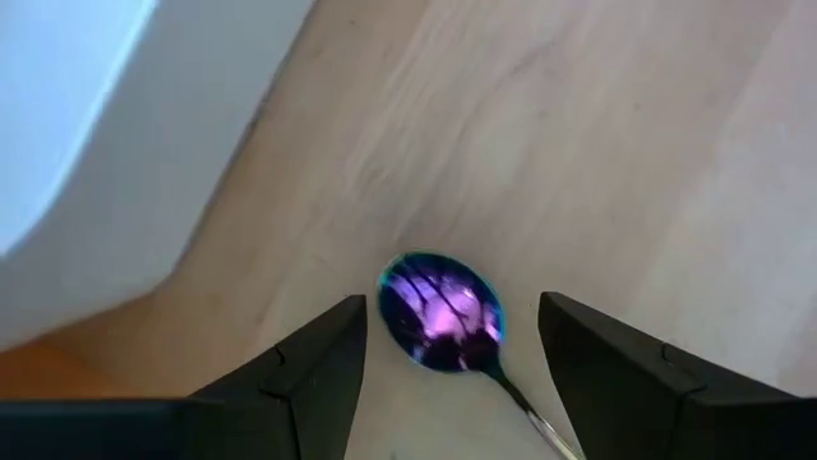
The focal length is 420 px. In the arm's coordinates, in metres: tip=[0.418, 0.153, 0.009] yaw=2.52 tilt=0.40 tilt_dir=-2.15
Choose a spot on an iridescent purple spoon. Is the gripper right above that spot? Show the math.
Iridescent purple spoon: at (442, 313)
Going straight down, the gripper lands at: (449, 305)
Error right in the image ~ -0.002 m
Error up in the image ~ -0.003 m
Image right, in the arm's axes = (cos(yaw), sin(yaw)) = (cos(2.52), sin(2.52)) = (-0.813, 0.582)
Image up, in the arm's axes = (-sin(yaw), cos(yaw)) = (-0.582, -0.813)
Move = error right * image right + error up * image up = -0.002 * (-0.813, 0.582) + (-0.003) * (-0.582, -0.813) = (0.003, 0.001) m
Target = tip + move = (0.418, 0.153) + (0.003, 0.001) = (0.421, 0.154) m
Length of the move = sqrt(0.003**2 + 0.001**2) = 0.003 m
Lined up (within 0.02 m)? 0.003 < 0.02, so yes
